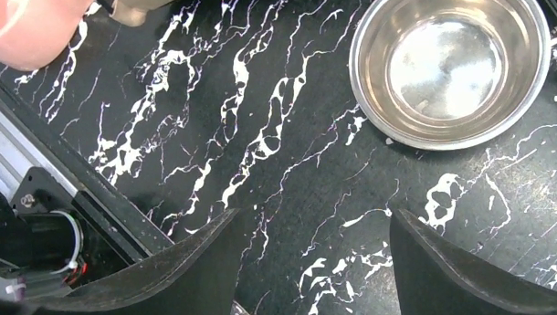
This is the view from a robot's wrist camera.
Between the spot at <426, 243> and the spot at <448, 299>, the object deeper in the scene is the spot at <426, 243>.
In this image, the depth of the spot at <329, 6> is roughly 35.3 cm.
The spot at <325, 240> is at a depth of 33.1 cm.
